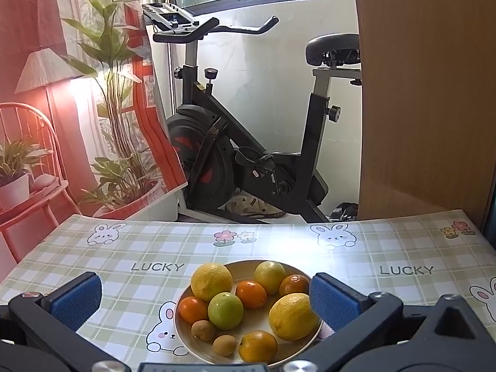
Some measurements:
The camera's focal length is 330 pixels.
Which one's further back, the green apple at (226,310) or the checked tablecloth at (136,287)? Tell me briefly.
The checked tablecloth, I'd say.
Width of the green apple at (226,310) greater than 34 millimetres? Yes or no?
Yes.
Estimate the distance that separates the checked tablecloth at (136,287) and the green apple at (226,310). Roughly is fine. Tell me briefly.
Approximately 177 millimetres.
